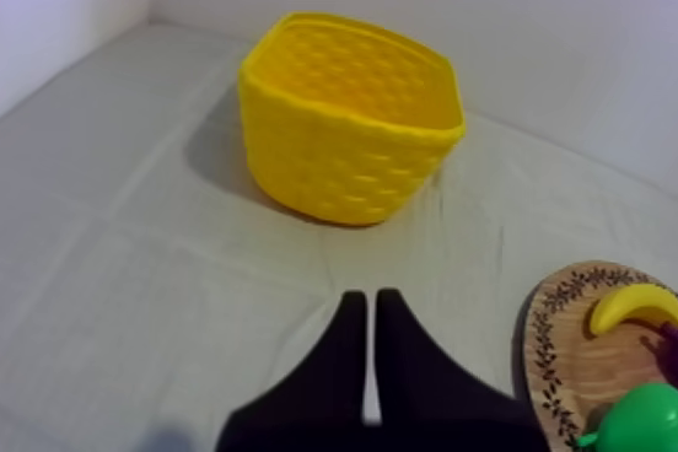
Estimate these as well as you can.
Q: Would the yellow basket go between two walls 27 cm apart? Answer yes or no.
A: Yes.
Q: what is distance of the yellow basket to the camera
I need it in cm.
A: 34.2
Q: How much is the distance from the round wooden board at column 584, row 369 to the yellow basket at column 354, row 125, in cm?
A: 28.1
